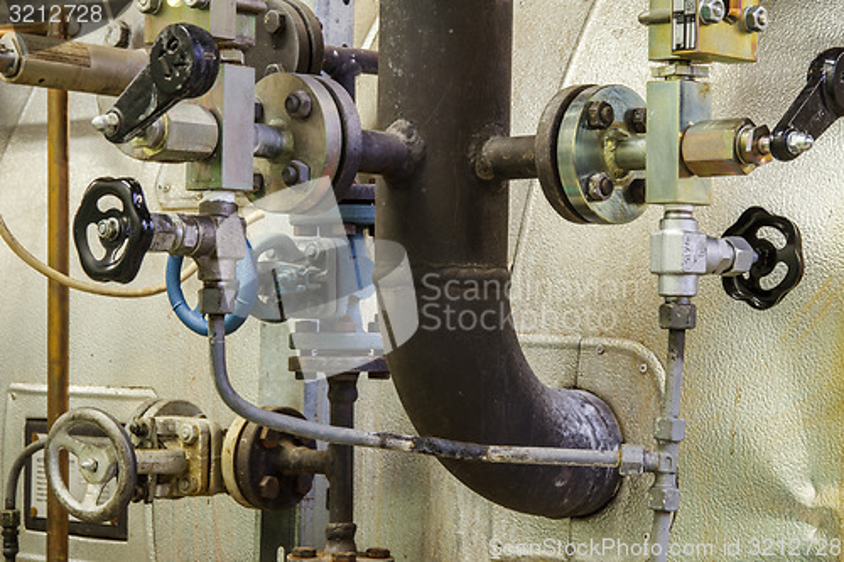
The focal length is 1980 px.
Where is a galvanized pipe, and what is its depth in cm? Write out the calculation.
Location: (667, 448)
Edge pixels: (657, 559), (687, 299)
Size in pixels = √((687 − 657)² + (559 − 299)²) = 262 px
Actual size ≈ 21.5 cm
Depth = focal length × actual size / size in pixels = 1980 × 21.5 / 262 = 162.5 cm
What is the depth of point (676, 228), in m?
1.618
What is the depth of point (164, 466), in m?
1.974
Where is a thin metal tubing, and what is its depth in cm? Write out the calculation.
Location: (387, 439)
Edge pixels: (215, 382), (616, 466)
Size in pixels = √((616 − 215)² + (466 − 382)²) = 410 px
Actual size ≈ 34.1 cm
Depth = focal length × actual size / size in pixels = 1980 × 34.1 / 410 = 164.7 cm
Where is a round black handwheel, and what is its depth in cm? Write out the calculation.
Location: (113, 230)
Edge pixels: (110, 281), (115, 179)
Size in pixels = √((115 − 110)² + (281 − 179)²) = 102 px
Actual size ≈ 8.0 cm
Depth = focal length × actual size / size in pixels = 1980 × 8.0 / 102 = 155.3 cm
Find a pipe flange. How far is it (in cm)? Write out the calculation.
Location: (302, 144)
Edge pixels: (297, 211), (299, 75)
Size in pixels = √((299 − 297)² + (211 − 75)²) = 136 px
Actual size ≈ 11.4 cm
Depth = focal length × actual size / size in pixels = 1980 × 11.4 / 136 = 166.0 cm
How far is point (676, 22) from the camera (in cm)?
159.0
